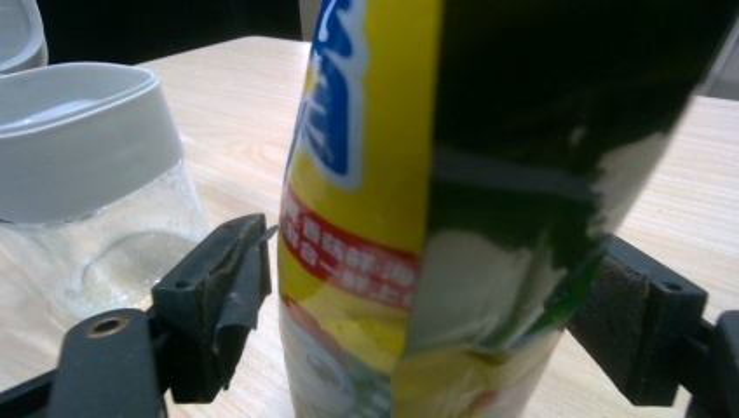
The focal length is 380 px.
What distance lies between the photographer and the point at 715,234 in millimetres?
229

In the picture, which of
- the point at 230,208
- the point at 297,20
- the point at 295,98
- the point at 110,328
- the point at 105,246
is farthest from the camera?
the point at 297,20

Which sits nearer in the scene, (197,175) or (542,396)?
(542,396)

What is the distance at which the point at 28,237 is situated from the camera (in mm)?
151

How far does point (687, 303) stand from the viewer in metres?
0.064

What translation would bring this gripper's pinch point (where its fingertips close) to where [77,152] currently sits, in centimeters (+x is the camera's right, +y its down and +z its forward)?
(-11.1, -2.6, 1.9)

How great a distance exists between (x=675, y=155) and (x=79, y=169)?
1.307 feet

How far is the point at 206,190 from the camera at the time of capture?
0.923 ft

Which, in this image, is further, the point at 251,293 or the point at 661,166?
the point at 661,166

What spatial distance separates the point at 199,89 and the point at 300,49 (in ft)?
0.693

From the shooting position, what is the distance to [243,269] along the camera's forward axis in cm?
8.3

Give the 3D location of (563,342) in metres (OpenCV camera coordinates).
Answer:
(0.088, 0.060, 0.170)

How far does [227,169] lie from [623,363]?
29.3cm

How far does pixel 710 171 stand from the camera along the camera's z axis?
0.948 ft

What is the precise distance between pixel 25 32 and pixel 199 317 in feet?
0.663

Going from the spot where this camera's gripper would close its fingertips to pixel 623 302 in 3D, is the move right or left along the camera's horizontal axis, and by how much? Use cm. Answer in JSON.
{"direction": "right", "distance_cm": 3.9}

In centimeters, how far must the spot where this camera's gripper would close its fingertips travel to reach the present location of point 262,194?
18.5

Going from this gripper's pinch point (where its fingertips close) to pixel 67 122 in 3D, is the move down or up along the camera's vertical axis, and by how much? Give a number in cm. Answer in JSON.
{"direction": "up", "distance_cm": 3.6}

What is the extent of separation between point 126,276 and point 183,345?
0.147 metres

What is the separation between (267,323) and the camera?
7.19 inches

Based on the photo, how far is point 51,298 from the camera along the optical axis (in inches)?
7.39

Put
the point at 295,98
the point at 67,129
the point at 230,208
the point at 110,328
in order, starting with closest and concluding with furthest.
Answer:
the point at 110,328, the point at 67,129, the point at 230,208, the point at 295,98

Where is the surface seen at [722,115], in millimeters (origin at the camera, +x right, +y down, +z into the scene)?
(349, -92, 371)

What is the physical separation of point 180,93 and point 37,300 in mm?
330

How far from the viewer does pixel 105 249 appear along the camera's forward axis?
0.172 meters

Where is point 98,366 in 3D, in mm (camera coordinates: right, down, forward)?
(-39, 23, 54)

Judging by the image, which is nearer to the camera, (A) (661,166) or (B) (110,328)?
(B) (110,328)
